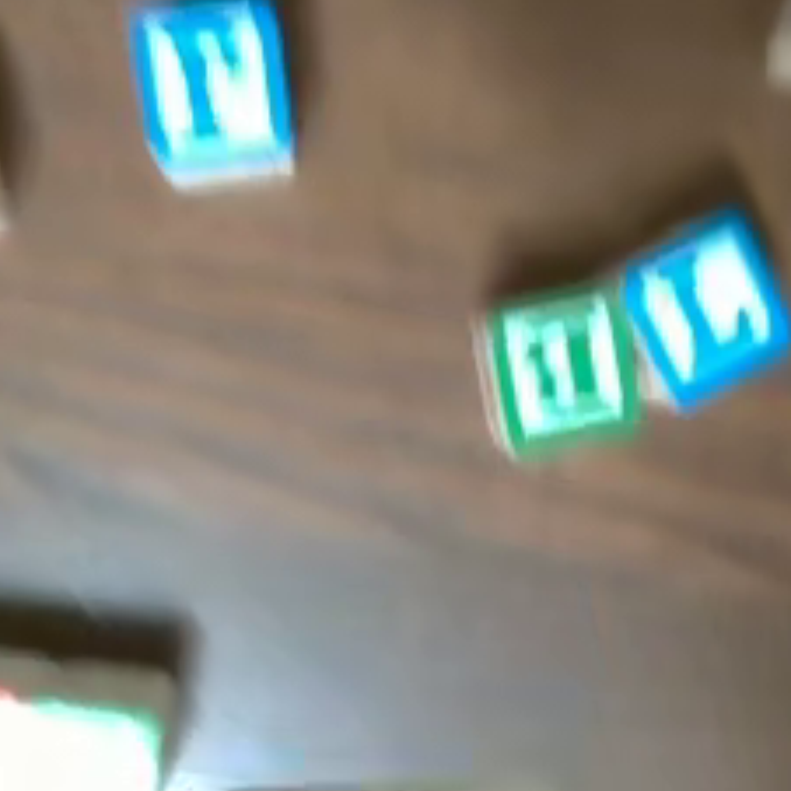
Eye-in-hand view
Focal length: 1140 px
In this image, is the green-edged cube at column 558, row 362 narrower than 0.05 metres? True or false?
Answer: true
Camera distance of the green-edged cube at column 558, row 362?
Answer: 9.8 inches
